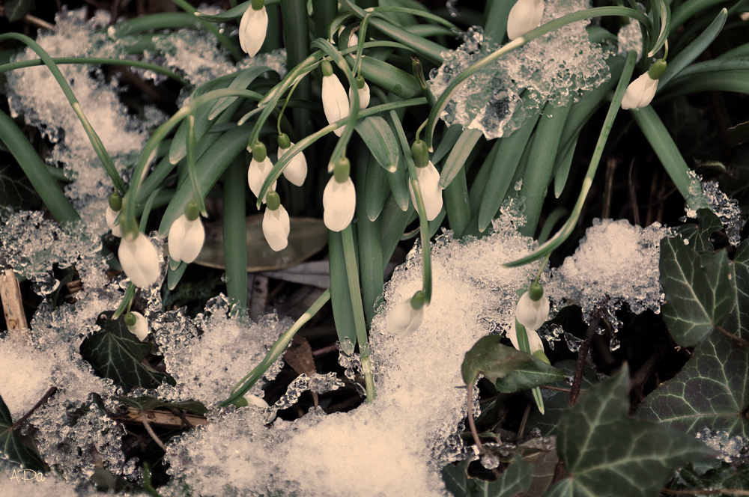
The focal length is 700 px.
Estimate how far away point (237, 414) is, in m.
0.24
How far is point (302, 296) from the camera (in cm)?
28.6
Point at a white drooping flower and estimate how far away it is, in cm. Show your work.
Pixel: (334, 97)
Edges: (326, 61), (341, 134)
Size in pixels = sqrt((341 - 326)^2 + (134 - 61)^2) = 75 px
Physical size: about 2.3 cm
Depth = focal length * physical size / size in pixels = 700 * 2.3 / 75 = 21.5 cm
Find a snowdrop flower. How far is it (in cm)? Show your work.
Pixel: (426, 181)
Edges: (418, 140), (434, 218)
Size in pixels = sqrt((434 - 418)^2 + (218 - 140)^2) = 80 px
Physical size: about 2.4 cm
Depth = focal length * physical size / size in pixels = 700 * 2.4 / 80 = 21.0 cm
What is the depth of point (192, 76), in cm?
27.3
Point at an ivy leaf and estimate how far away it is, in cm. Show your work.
Pixel: (694, 291)
Edges: (682, 240), (700, 341)
Size in pixels = sqrt((700 - 682)^2 + (341 - 240)^2) = 103 px
Physical size: about 3.2 cm
Depth = focal length * physical size / size in pixels = 700 * 3.2 / 103 = 21.7 cm
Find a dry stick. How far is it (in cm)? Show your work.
Pixel: (34, 408)
Edges: (10, 429), (56, 387)
Size in pixels = sqrt((56 - 10)^2 + (429 - 387)^2) = 62 px
Physical size: about 2.2 cm
Depth = focal length * physical size / size in pixels = 700 * 2.2 / 62 = 24.8 cm
